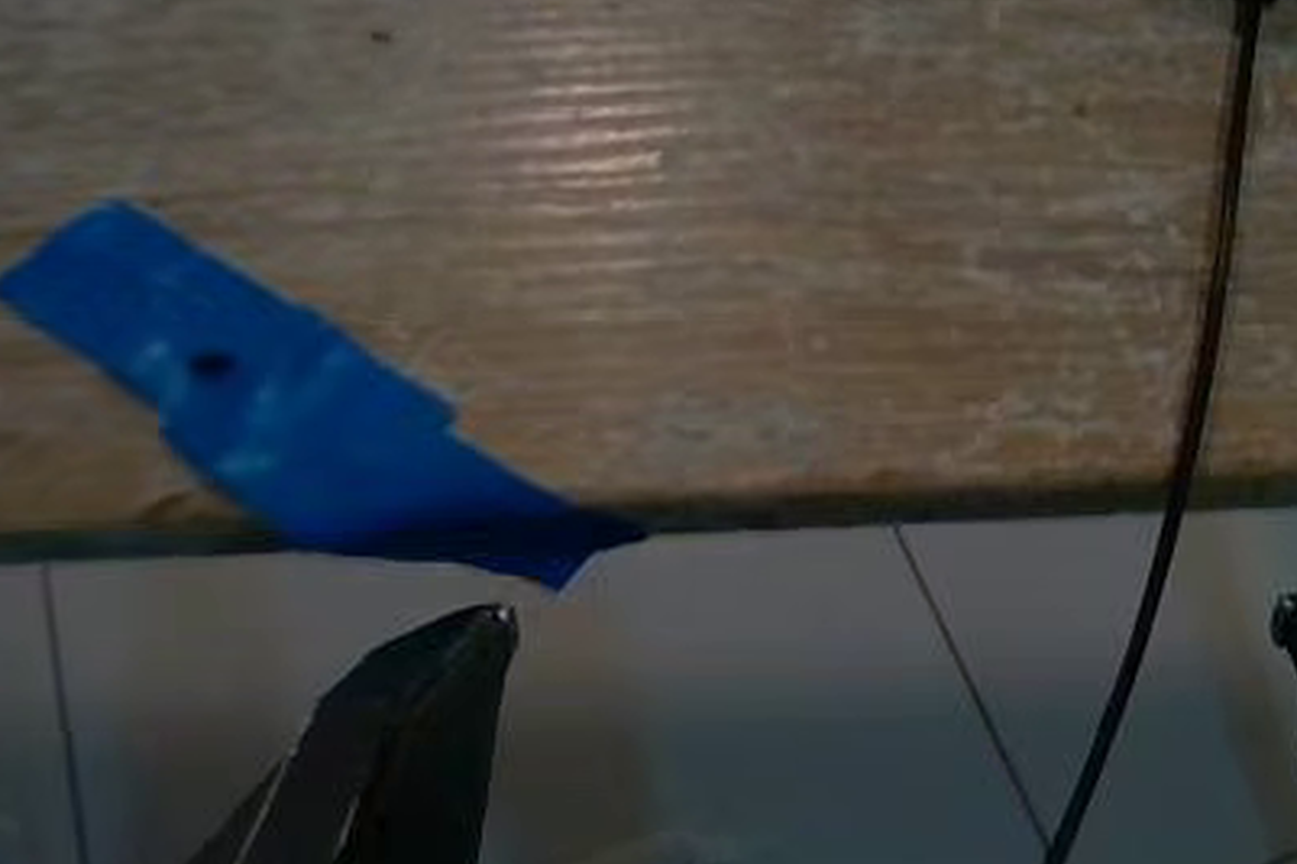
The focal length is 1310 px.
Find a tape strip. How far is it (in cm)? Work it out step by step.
Location: (334, 448)
Edges: (247, 510), (357, 346)
Size in pixels = √((357 − 247)² + (510 − 346)²) = 197 px
Physical size ≈ 2.2 cm
Depth = focal length × physical size ÷ size in pixels = 1310 × 2.2 ÷ 197 = 14.6 cm
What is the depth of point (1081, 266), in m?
0.148
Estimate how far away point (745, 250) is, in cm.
14.9
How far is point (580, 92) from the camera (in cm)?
16.1
